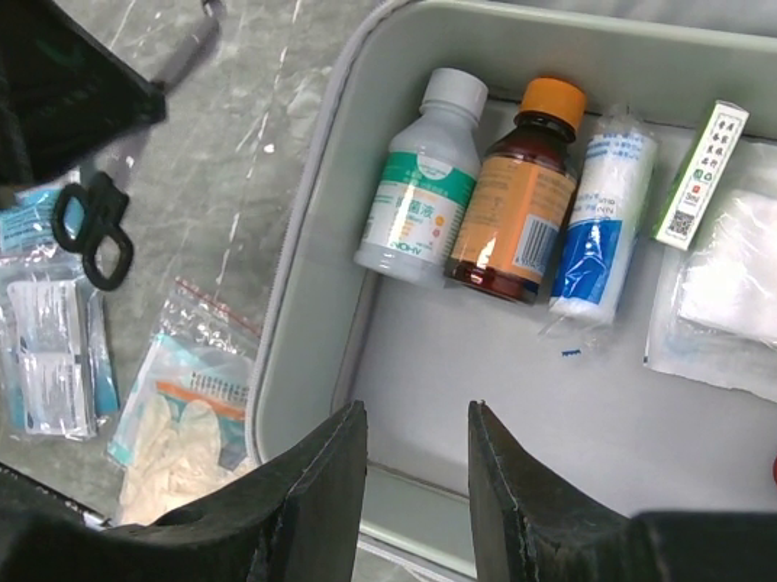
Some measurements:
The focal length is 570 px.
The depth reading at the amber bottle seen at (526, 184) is 0.245 meters.
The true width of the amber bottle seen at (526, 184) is 0.042 meters.
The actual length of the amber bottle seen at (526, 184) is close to 0.100 meters.
